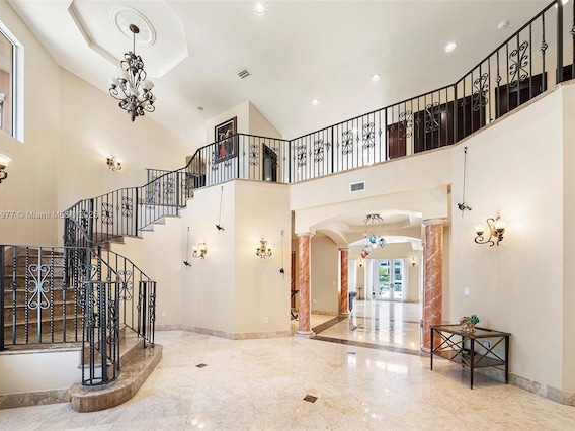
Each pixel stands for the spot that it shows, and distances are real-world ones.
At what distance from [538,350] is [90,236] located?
832cm

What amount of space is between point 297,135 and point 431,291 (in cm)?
654

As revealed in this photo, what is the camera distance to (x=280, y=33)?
20.1 ft

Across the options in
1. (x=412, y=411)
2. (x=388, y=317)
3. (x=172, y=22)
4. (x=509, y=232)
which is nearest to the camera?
(x=412, y=411)

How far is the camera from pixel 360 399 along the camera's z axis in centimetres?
379

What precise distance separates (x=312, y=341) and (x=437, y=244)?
11.4 feet

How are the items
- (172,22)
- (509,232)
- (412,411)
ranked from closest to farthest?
(412,411), (509,232), (172,22)

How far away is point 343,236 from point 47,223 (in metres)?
8.74

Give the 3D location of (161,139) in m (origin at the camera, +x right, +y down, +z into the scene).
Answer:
(-4.40, -2.67, 10.61)

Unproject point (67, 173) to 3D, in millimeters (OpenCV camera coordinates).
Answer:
(-5895, -1124, 8175)

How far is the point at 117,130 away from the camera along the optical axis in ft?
31.0

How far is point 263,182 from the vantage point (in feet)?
24.6

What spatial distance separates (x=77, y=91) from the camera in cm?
862

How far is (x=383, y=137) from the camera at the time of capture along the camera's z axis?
9.01m

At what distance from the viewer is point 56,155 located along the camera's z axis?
25.9 feet

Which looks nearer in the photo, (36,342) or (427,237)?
(36,342)

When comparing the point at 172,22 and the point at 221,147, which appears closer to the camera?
the point at 172,22

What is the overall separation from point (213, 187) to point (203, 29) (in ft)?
11.4

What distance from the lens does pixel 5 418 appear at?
3.25m

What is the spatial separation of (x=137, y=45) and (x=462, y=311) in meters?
8.92

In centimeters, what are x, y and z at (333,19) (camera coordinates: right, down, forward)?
(87, -369, 566)

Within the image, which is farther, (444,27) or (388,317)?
(388,317)

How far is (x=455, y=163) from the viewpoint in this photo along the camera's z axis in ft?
17.6
